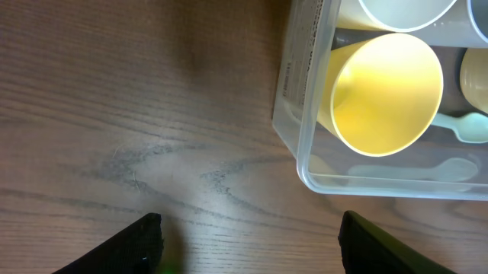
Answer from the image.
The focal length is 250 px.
What is the current distance between the fingertips and the white cup located at [393, 15]?
Answer: 14.2 cm.
